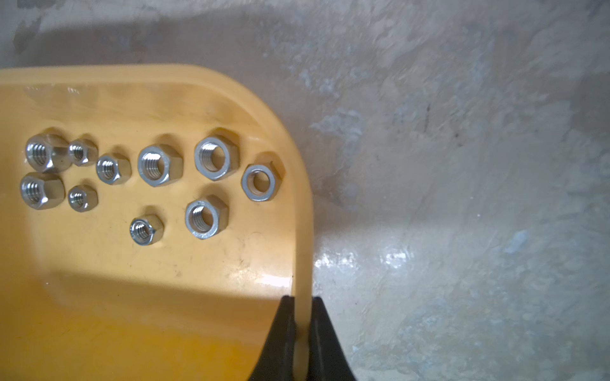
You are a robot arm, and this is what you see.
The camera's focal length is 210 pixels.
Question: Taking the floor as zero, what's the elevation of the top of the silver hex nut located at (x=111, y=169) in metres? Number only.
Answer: 0.019

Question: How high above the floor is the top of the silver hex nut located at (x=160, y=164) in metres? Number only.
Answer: 0.025

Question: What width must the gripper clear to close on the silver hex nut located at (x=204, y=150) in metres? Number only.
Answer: 0.027

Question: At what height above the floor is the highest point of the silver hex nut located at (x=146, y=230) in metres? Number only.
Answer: 0.023

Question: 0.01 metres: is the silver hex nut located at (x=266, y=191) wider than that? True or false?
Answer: True

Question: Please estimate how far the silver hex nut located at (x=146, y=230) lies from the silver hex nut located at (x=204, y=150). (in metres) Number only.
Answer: 0.073

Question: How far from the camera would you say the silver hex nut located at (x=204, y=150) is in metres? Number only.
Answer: 0.130

